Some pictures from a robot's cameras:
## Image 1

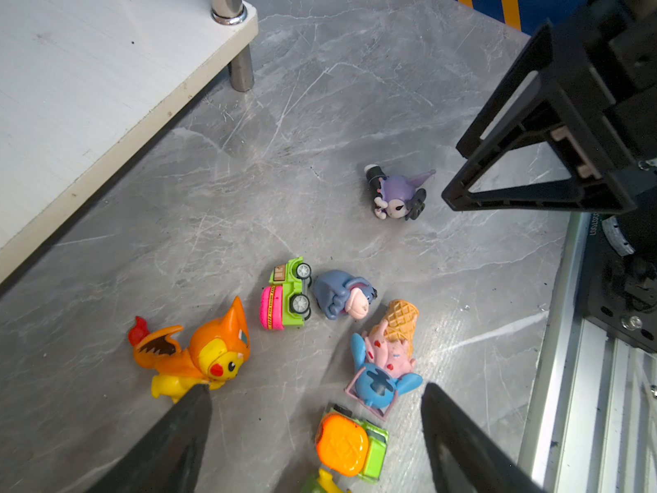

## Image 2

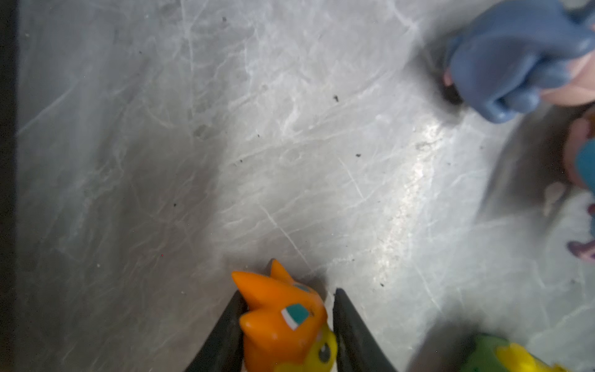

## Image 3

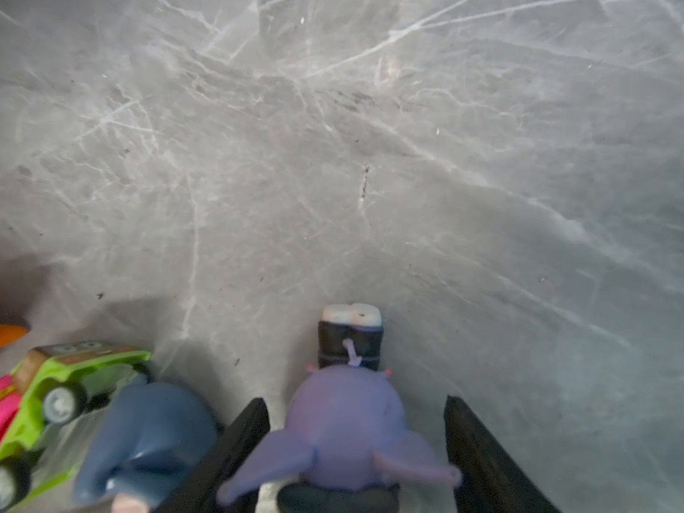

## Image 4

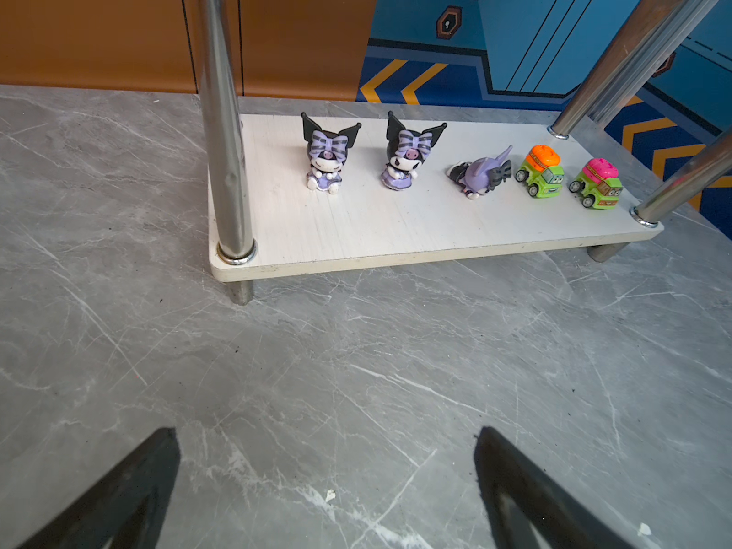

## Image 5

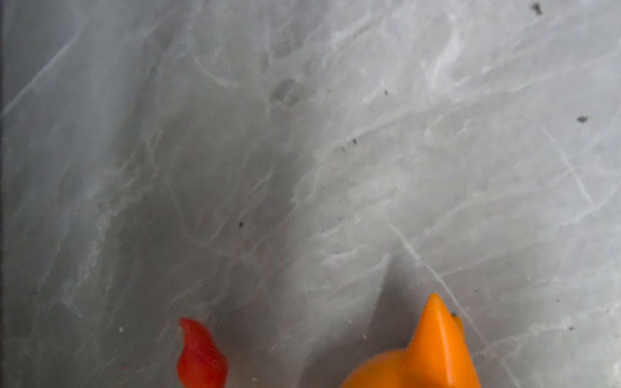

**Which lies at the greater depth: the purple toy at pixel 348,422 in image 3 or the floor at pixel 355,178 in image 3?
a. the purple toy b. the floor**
b

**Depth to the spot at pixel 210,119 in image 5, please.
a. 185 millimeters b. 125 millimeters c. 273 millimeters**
b

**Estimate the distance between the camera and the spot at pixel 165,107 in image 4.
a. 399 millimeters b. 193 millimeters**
a

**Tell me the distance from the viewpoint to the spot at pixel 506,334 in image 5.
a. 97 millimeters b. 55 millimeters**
a

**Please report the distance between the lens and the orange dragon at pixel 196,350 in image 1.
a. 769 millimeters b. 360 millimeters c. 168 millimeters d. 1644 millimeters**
c

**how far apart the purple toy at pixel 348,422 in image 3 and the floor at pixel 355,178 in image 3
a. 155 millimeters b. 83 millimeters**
b

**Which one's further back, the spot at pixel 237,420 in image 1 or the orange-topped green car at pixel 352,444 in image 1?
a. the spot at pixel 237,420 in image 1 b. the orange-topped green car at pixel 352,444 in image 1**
a

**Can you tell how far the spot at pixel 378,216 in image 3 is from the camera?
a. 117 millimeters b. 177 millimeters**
a

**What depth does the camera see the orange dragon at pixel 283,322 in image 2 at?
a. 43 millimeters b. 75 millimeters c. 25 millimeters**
b

